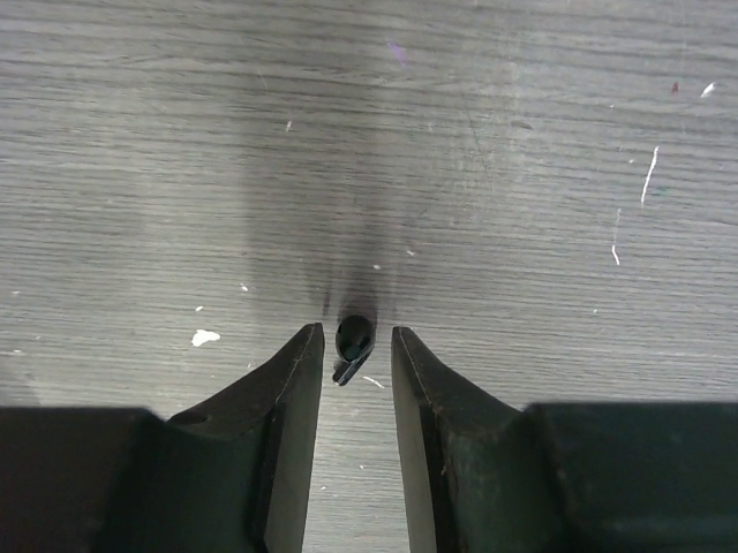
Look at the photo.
- What distance is there between the spot at pixel column 416, row 356 and the spot at pixel column 728, row 139?
(a) 29cm (b) 18cm (c) 11cm (d) 48cm
- c
- Looking at this photo, what's the depth of the spot at pixel column 212, row 354?
(a) 17cm (b) 8cm
- a
- How far from the spot at pixel column 57, row 347 is the spot at pixel column 212, row 354?
(a) 6cm (b) 10cm (c) 19cm
- a
- How far into the scene is the spot at pixel column 416, row 356, counting from the camera?
(a) 16cm (b) 11cm
- b
- Is the spot at pixel column 539, row 73 out past 5cm from the camera?
(a) No (b) Yes
- b
- What's the distance to the spot at pixel column 256, row 404 from the camera position?
(a) 8cm (b) 4cm
- a
- How far does the spot at pixel column 17, row 305 lie from the point of view of this shot?
(a) 5cm (b) 15cm (c) 9cm (d) 27cm
- b
